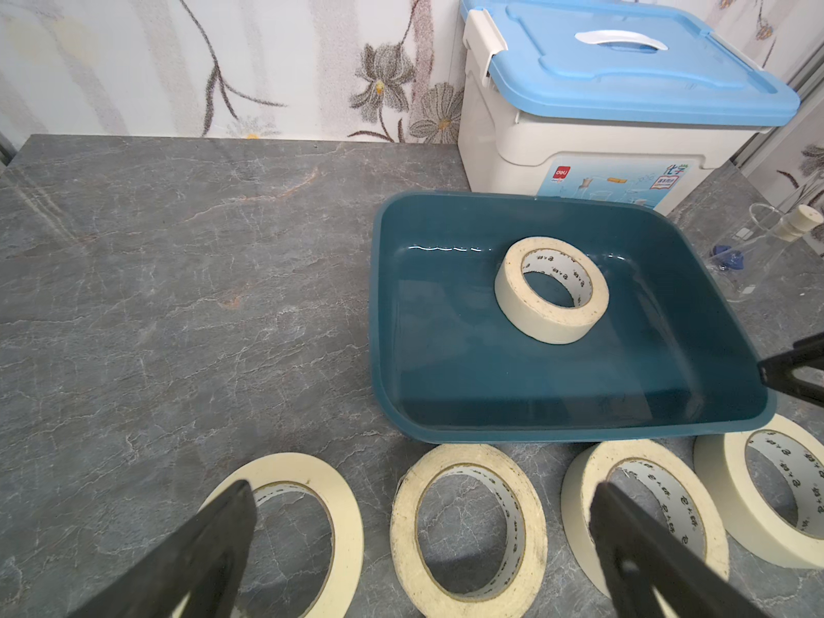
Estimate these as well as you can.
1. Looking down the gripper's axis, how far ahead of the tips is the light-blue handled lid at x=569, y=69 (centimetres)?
Approx. 31.8 centimetres.
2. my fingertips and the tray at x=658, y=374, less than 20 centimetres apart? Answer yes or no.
no
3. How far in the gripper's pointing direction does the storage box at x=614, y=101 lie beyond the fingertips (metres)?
0.289 metres ahead.
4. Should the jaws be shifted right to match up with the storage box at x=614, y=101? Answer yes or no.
yes
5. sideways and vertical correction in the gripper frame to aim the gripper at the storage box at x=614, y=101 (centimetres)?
It's 17.5 centimetres right and 10.1 centimetres up.
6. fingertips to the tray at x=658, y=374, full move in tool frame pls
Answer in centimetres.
Shift 25.7 centimetres right, 14.0 centimetres down and 23.4 centimetres forward.
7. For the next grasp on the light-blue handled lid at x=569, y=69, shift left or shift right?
Looks like right.
